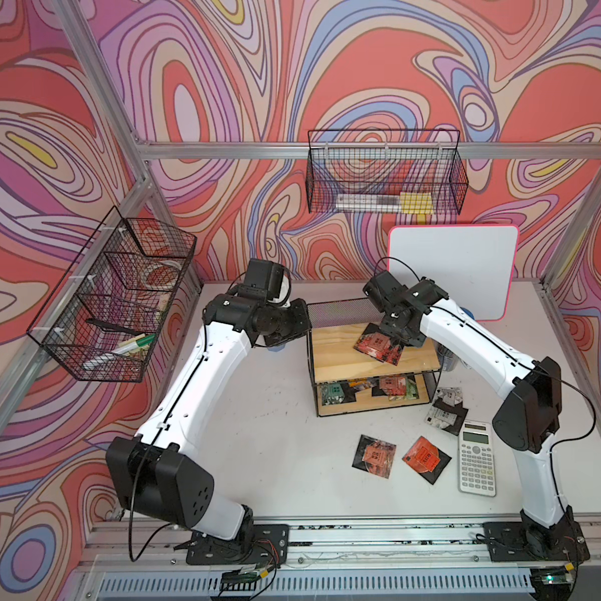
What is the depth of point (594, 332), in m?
1.03
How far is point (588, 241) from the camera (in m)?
1.06
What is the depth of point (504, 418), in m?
0.54
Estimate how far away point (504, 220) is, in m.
1.09
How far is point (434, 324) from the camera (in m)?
0.59
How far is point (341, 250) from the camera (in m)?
1.17
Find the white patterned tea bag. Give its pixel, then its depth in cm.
(447, 411), 92.2 cm
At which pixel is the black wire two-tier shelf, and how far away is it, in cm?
(346, 377), 80.3 cm
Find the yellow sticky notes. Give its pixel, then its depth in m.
(410, 199), 0.924 m
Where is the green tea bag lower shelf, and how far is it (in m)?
(332, 393), 0.946 m
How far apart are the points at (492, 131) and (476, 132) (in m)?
0.04
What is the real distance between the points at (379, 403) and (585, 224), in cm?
78.7
